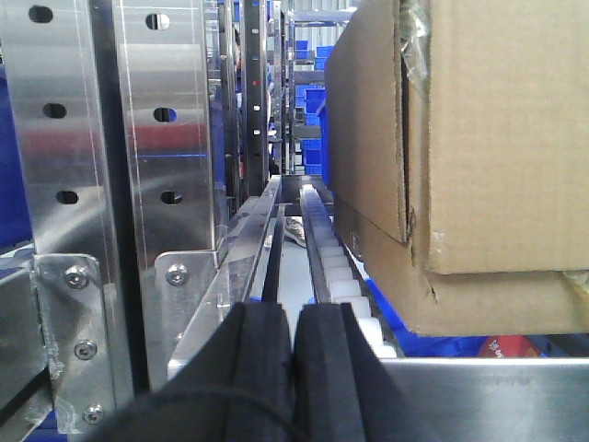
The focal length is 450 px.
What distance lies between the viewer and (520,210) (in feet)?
0.734

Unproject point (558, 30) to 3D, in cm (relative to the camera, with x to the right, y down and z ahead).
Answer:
(12.3, -7.6, 20.4)

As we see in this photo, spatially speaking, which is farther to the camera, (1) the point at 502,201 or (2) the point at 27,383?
(2) the point at 27,383

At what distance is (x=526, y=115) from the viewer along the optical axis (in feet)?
0.700

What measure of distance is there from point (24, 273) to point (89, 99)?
0.362 ft

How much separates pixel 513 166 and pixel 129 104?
204 millimetres

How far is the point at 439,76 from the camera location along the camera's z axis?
21.2cm

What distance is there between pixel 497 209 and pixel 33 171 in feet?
0.822

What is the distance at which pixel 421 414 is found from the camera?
158 mm

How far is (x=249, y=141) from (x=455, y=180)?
28.33 inches

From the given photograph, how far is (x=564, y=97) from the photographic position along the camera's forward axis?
0.694 ft

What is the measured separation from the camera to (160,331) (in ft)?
0.969

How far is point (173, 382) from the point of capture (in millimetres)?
73

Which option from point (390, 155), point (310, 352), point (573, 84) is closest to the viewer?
point (310, 352)

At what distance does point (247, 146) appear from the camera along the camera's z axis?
2.977ft

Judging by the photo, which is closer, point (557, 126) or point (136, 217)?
point (557, 126)

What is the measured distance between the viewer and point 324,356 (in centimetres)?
8.1

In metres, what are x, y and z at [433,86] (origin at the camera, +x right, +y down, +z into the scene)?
(0.071, -0.054, 0.215)

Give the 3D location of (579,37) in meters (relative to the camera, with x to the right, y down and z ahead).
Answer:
(0.134, -0.074, 0.206)

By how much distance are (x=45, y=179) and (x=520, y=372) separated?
0.254 m

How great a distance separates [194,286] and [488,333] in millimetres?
172

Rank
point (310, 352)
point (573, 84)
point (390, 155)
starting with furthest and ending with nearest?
point (390, 155), point (573, 84), point (310, 352)

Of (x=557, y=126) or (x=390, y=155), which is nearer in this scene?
(x=557, y=126)
